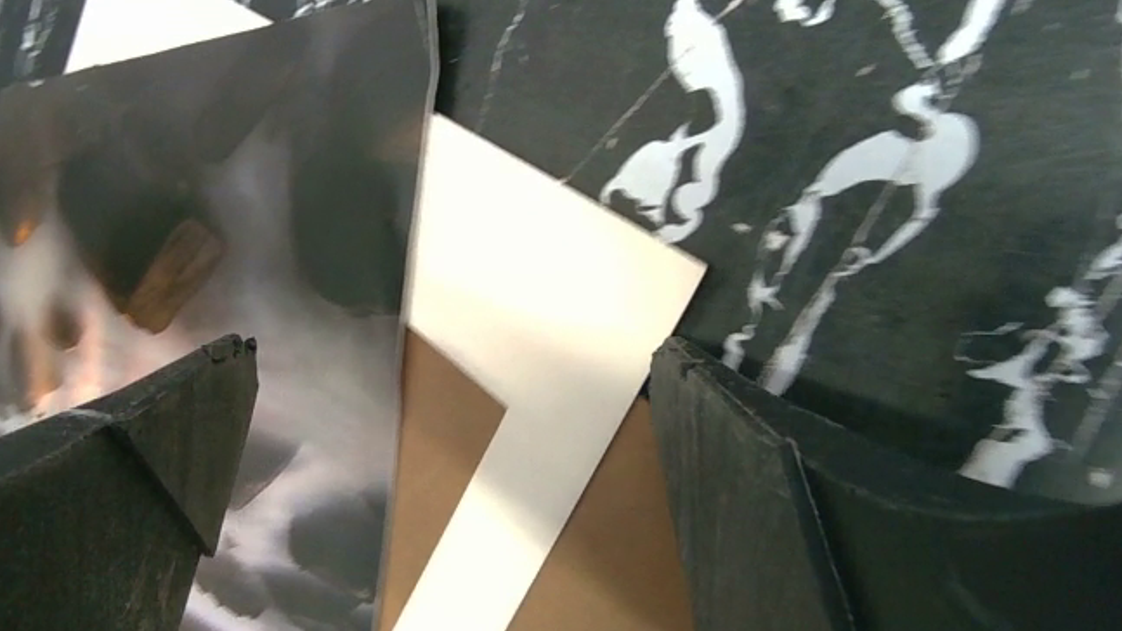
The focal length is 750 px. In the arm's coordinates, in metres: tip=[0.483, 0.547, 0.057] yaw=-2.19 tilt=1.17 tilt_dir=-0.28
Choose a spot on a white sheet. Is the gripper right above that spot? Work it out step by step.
White sheet: at (548, 290)
Going straight down, the gripper lands at: (531, 358)
Error right in the image ~ 0.006 m
Error up in the image ~ 0.015 m
Image right, in the arm's axes = (cos(yaw), sin(yaw)) = (cos(-2.19), sin(-2.19)) = (-0.580, -0.814)
Image up, in the arm's axes = (-sin(yaw), cos(yaw)) = (0.814, -0.580)
Move = error right * image right + error up * image up = 0.006 * (-0.580, -0.814) + 0.015 * (0.814, -0.580) = (0.009, -0.014) m
Goal = tip + move = (0.483, 0.547) + (0.009, -0.014) = (0.492, 0.533) m
Distance to move = sqrt(0.009**2 + (-0.014)**2) = 0.017 m
Lined up (within 0.02 m)? 0.017 < 0.02, so yes
